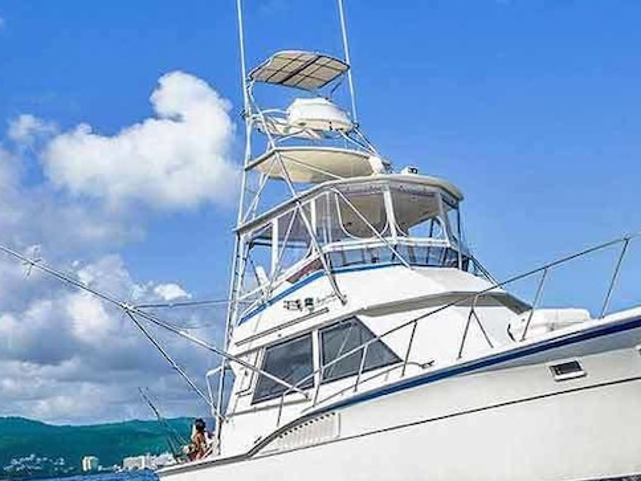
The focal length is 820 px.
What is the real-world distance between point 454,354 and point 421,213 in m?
4.73

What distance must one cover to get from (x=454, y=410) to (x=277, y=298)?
5.28m

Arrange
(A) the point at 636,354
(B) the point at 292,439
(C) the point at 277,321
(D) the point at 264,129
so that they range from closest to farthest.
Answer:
(A) the point at 636,354 < (B) the point at 292,439 < (C) the point at 277,321 < (D) the point at 264,129

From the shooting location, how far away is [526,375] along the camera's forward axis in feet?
29.5

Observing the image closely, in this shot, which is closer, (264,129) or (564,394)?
(564,394)

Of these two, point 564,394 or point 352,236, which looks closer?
point 564,394

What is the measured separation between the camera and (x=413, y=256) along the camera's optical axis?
13.6 metres

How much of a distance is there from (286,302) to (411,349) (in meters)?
2.82

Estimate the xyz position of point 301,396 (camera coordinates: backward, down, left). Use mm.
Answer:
(-12446, 2321, 258)

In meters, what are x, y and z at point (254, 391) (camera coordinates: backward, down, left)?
(-13.67, 2.44, 1.02)

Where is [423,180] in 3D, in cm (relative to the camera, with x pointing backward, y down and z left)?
(-1415, -103, -178)

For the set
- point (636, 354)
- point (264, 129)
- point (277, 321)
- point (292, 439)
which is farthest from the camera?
point (264, 129)

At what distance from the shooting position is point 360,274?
42.5 ft

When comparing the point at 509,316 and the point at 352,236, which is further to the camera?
the point at 352,236

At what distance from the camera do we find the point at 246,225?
15.7 metres

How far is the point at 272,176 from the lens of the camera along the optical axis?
16291mm

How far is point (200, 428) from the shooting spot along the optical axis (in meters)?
16.3

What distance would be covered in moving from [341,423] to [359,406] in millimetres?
462

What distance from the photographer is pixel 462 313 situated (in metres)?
11.7

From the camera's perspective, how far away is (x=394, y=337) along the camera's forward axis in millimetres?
11513

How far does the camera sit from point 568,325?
365 inches

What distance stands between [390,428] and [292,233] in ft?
20.7

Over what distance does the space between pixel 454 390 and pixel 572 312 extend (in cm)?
173
